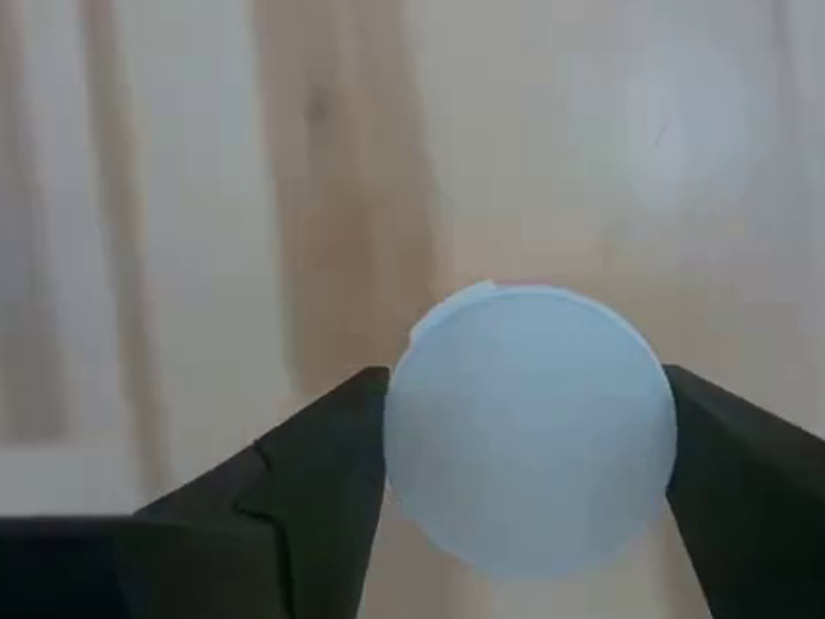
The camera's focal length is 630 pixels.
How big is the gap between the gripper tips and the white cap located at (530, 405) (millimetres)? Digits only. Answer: 15
